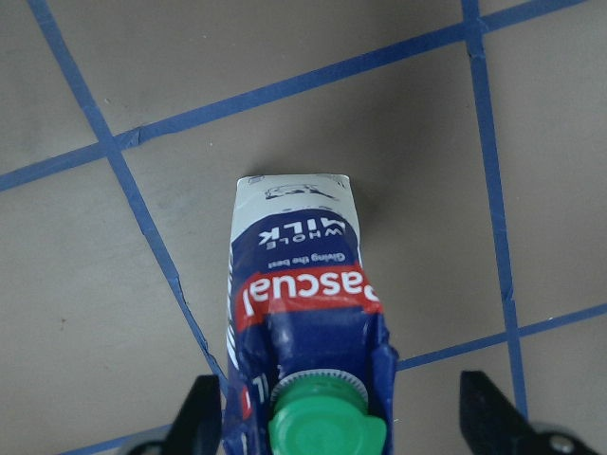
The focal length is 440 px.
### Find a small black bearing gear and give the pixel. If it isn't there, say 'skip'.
skip

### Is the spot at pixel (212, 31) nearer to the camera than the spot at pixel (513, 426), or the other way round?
the spot at pixel (513, 426)

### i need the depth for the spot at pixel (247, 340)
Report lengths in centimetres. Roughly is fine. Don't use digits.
thirteen centimetres

